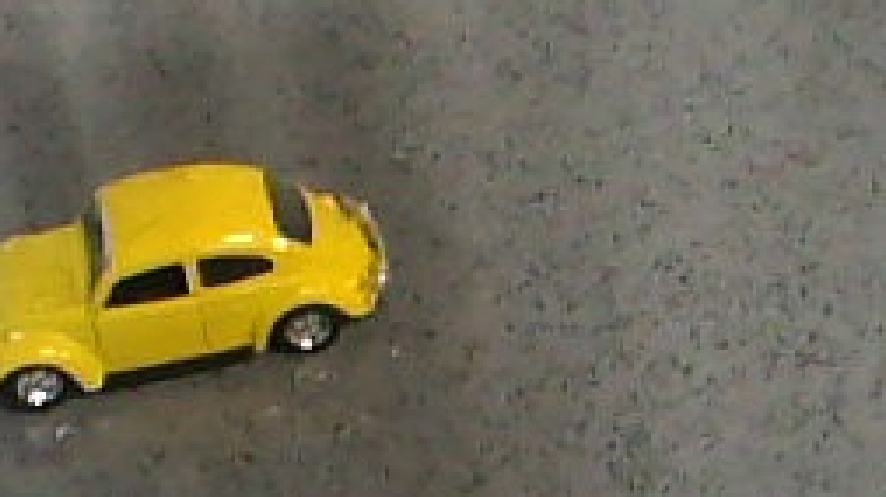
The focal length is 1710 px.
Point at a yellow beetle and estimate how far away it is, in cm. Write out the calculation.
Position in the image: (201, 257)
Edge pixels: (139, 172), (179, 360)
Size in pixels = sqrt((179 - 139)^2 + (360 - 172)^2) = 192 px
Physical size: about 4.9 cm
Depth = focal length * physical size / size in pixels = 1710 * 4.9 / 192 = 43.6 cm
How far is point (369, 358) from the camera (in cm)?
43.9
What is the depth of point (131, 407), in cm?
43.2
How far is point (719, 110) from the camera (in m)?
0.497
